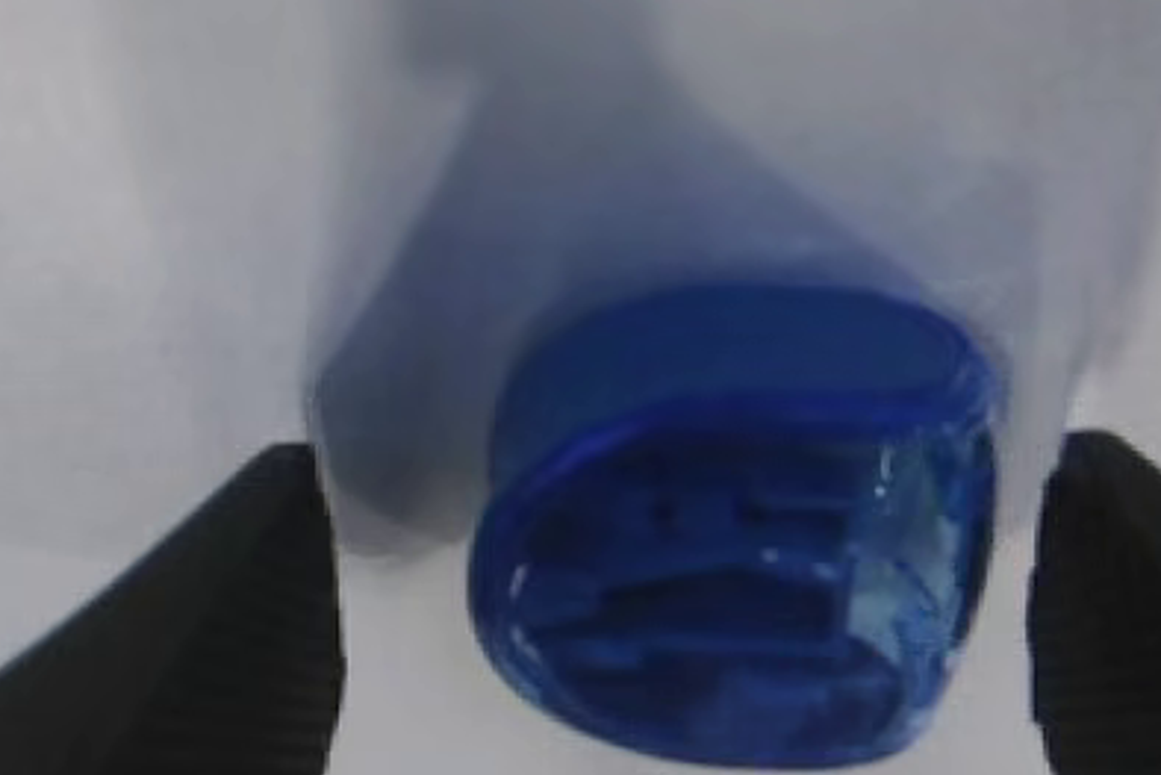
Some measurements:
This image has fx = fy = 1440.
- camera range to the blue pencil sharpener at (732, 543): 107 millimetres.
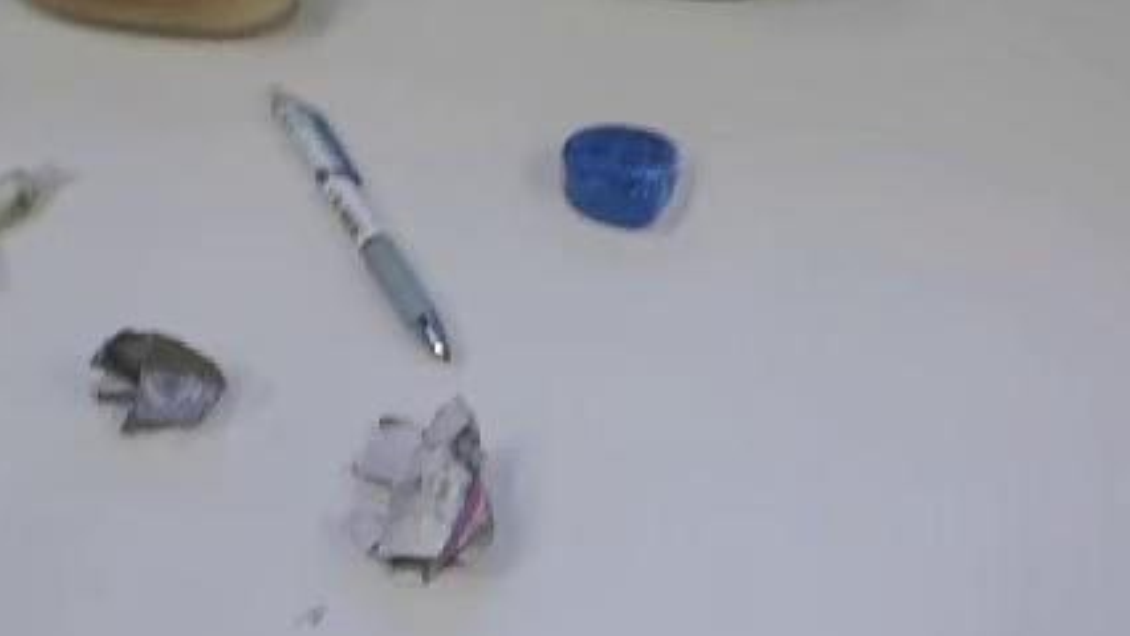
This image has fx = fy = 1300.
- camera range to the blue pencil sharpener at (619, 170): 457 millimetres.
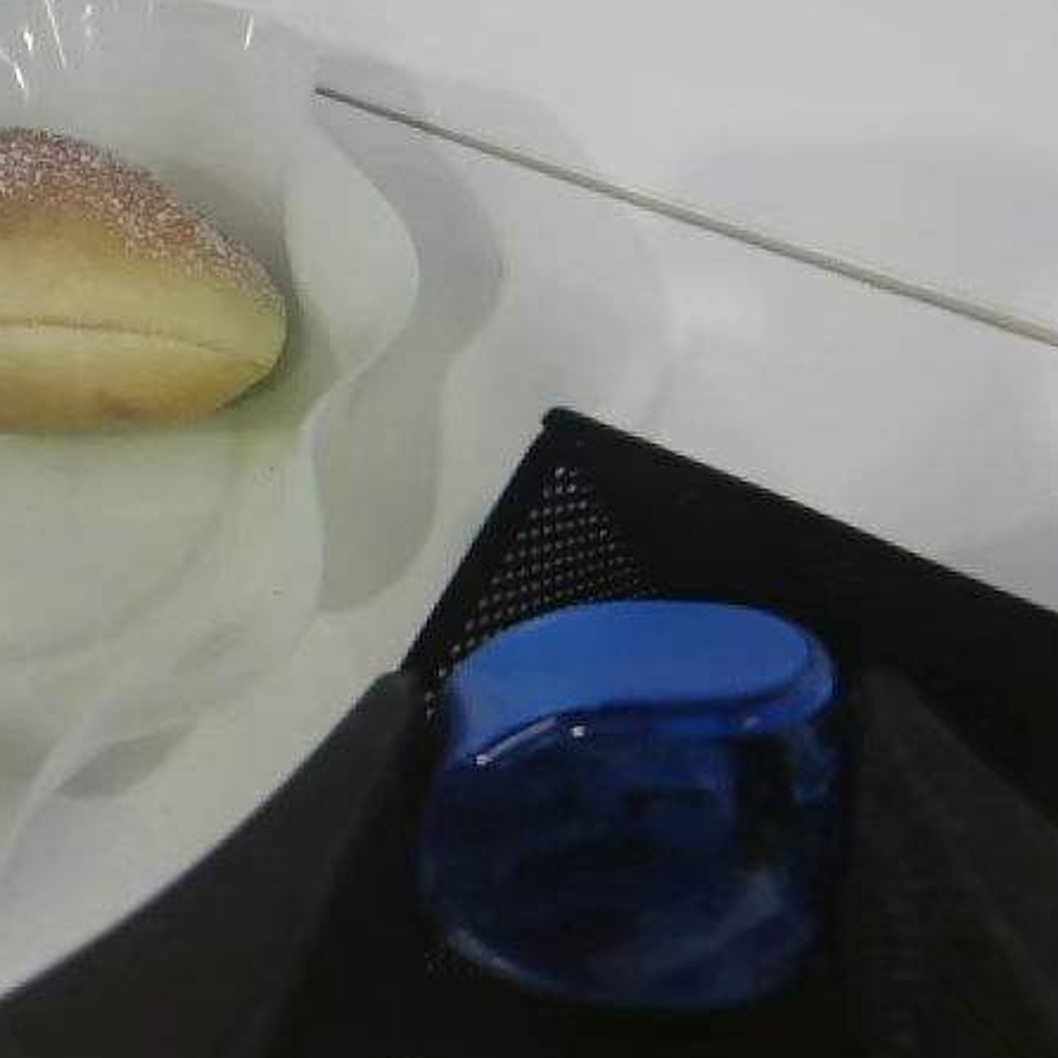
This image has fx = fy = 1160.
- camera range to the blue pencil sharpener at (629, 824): 100 millimetres.
